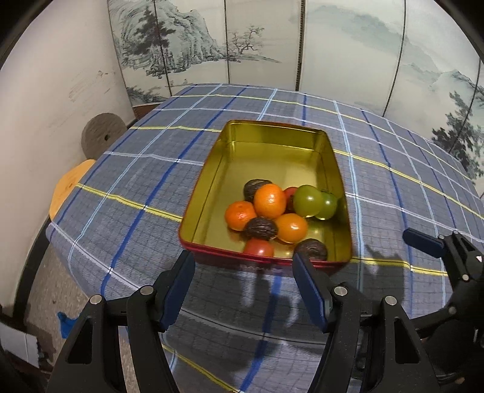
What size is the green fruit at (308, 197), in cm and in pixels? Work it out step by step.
Physical span ≈ 3.6 cm
Endpoints: (308, 184), (308, 216)
Span in pixels = 216 − 184 = 32 px
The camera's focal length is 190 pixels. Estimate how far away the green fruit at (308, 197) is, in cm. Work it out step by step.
Depth = focal length × physical span / span in pixels = 190 × 3.6 / 32 = 21.4 cm
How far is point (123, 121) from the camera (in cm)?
136.8
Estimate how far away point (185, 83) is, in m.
1.109
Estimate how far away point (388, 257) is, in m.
0.192
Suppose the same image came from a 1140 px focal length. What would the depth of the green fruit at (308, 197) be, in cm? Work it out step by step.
Depth = focal length × physical span / span in pixels = 1140 × 3.6 / 32 = 128.2 cm
